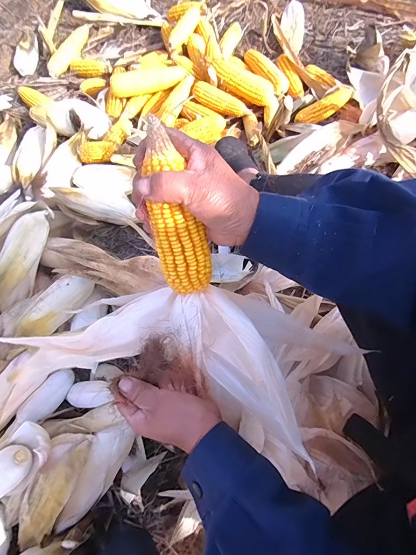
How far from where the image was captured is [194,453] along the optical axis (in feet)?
0.98

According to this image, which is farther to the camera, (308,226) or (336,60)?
(336,60)

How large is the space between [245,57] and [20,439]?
1.11 meters

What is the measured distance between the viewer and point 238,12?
3.212 ft

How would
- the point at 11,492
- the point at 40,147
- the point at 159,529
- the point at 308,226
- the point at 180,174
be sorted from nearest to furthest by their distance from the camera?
the point at 180,174, the point at 308,226, the point at 11,492, the point at 159,529, the point at 40,147

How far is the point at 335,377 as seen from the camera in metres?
0.54

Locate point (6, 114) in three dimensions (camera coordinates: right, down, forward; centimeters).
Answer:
(-53.3, -42.9, 79.7)

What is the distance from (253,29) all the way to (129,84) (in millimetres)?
502

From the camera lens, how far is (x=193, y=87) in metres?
0.78

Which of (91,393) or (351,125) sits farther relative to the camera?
(351,125)

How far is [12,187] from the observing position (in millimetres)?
704

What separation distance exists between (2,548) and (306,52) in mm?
1393

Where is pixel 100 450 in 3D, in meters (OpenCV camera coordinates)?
(-0.173, 0.278, 0.489)

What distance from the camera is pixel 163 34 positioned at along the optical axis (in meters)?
0.92

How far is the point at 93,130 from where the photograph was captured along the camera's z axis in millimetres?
779

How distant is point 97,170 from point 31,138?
0.20m

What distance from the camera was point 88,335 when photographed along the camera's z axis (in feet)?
1.08

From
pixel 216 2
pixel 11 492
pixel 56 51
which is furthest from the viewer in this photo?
pixel 216 2

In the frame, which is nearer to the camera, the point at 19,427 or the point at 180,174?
the point at 180,174

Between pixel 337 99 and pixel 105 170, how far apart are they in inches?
24.75

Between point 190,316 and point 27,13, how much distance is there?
1.29 metres

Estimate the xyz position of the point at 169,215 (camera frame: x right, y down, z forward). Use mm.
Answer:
(-34, -55, 267)

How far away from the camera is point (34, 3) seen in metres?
1.03
